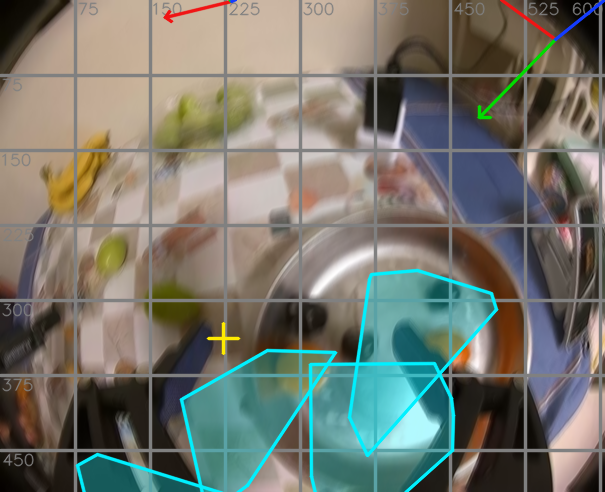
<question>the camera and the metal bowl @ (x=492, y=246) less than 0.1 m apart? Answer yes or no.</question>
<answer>No</answer>
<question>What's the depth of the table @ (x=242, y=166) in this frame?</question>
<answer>0.259 m or so.</answer>
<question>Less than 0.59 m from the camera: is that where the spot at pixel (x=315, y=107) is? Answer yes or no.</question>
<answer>Yes</answer>
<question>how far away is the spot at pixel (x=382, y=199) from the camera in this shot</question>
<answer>Roughly 0.216 m.</answer>
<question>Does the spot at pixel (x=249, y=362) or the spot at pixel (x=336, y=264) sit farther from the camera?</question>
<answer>The spot at pixel (x=336, y=264), I'd say.</answer>
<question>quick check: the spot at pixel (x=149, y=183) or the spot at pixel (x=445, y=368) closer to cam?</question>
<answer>The spot at pixel (x=445, y=368) is in front.</answer>
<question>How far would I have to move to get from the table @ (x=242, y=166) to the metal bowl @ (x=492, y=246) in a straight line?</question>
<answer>I get 0.278 m.</answer>
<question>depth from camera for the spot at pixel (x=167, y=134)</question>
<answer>Roughly 0.254 m from the viewpoint.</answer>
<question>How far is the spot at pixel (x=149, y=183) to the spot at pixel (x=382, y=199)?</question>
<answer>Best guess: 0.320 m.</answer>
